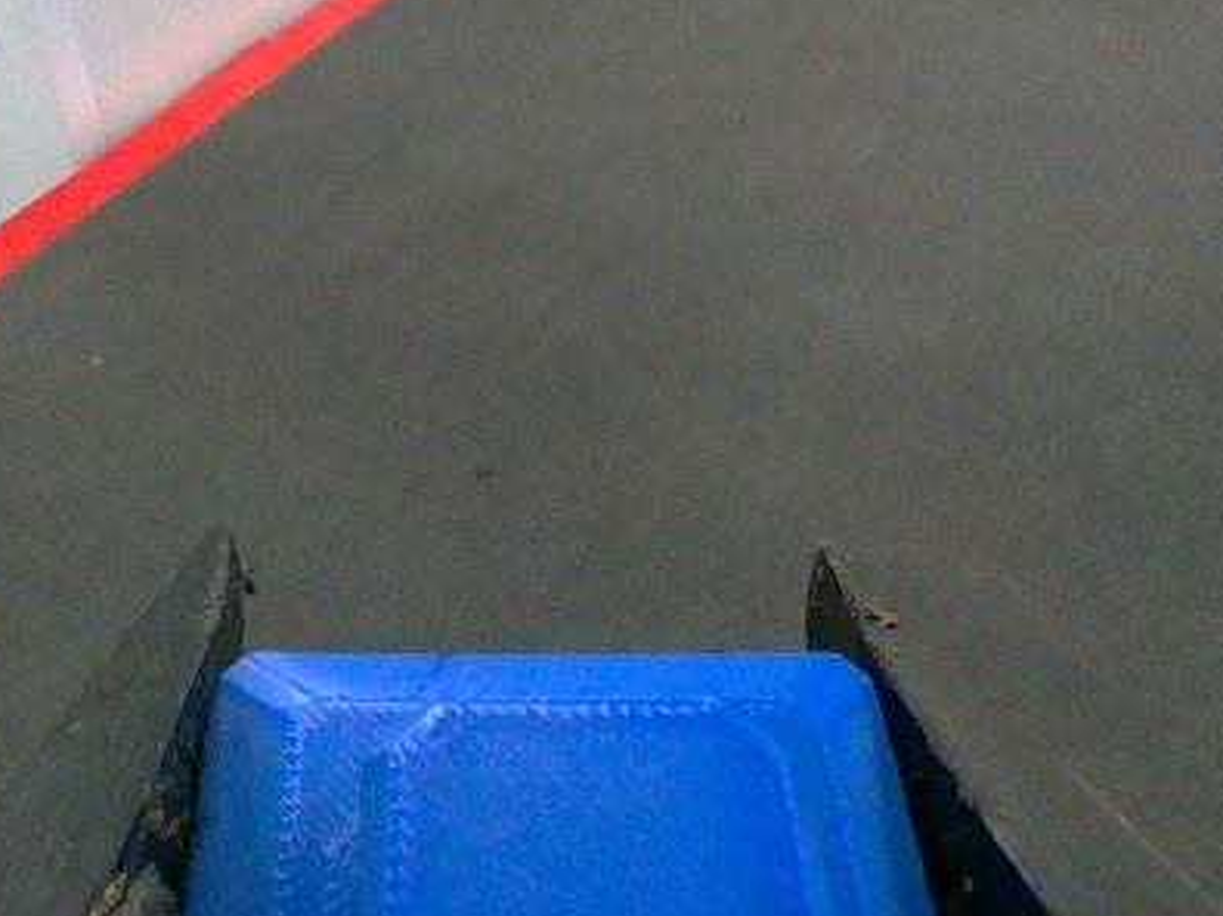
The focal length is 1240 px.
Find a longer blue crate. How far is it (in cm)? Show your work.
Position in the image: (481, 830)
Edge pixels: (199, 833), (911, 833)
Size in the image = 911 - 199 = 712 px
True size ≈ 4.1 cm
Depth = focal length × true size / size in the image = 1240 × 4.1 / 712 = 7.1 cm
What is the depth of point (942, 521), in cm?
41.2
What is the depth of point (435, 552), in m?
0.42
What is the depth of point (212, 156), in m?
0.68
